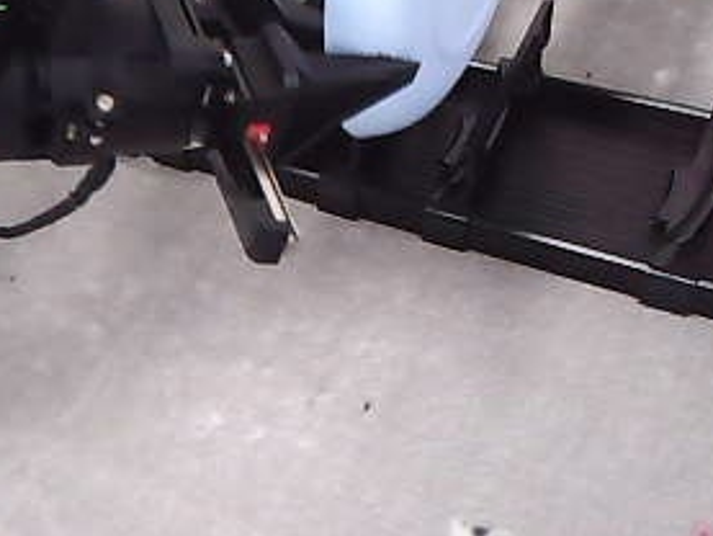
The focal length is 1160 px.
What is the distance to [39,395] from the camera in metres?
0.580

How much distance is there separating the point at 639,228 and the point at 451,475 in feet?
0.525

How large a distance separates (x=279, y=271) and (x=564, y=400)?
6.34 inches

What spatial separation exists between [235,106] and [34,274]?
27.3 cm

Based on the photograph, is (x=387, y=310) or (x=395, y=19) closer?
(x=395, y=19)

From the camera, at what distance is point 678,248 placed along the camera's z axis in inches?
22.37

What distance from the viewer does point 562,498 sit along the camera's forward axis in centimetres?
52.4

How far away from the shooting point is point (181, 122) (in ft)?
1.295

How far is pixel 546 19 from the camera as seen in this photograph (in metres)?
0.612

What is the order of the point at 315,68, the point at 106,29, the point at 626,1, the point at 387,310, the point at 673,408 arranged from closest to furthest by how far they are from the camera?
the point at 106,29, the point at 315,68, the point at 673,408, the point at 387,310, the point at 626,1

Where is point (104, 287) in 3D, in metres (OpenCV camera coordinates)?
(-0.136, 0.010, 0.616)

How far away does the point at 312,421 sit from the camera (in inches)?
21.99

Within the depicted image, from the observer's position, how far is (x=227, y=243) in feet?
2.052

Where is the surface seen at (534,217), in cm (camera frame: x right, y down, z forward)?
(8.9, -2.5, 60.4)

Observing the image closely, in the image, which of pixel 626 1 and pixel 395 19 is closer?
pixel 395 19

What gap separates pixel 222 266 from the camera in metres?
0.616

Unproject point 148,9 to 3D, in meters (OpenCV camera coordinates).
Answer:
(-0.067, -0.083, 0.373)

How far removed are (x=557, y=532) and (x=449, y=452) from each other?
0.060 m

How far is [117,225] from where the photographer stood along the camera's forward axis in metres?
0.640

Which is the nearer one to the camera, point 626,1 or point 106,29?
point 106,29

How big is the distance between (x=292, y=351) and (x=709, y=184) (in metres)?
0.218

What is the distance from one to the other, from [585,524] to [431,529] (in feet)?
0.218

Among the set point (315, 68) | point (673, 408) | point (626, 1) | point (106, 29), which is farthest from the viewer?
point (626, 1)
